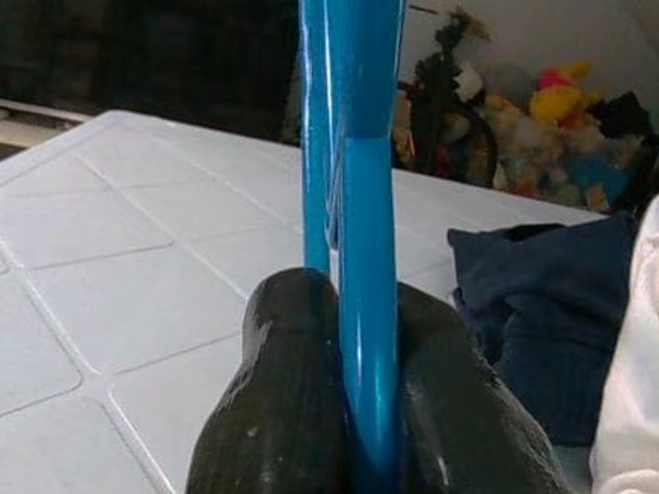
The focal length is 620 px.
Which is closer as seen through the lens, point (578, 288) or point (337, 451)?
point (337, 451)

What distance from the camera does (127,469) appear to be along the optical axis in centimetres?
21.2

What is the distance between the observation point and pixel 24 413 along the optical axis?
0.224m

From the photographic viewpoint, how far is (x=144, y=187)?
1.596ft

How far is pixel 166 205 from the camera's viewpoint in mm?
463

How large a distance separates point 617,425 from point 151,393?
18.5 cm

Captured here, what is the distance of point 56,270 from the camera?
1.080 ft

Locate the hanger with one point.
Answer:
[359, 173]

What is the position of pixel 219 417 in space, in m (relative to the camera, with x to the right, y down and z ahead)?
(-0.012, 0.018, 0.064)

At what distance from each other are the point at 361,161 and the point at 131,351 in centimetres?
22.9

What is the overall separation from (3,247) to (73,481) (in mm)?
183

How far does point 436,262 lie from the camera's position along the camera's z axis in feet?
1.596

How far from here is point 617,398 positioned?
0.778ft

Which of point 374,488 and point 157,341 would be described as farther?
point 157,341

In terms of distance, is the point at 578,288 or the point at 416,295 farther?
the point at 578,288

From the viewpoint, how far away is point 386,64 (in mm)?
75

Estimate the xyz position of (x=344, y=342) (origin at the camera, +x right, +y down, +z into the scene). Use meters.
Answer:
(0.002, 0.011, 0.070)

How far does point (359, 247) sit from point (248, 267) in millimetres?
328
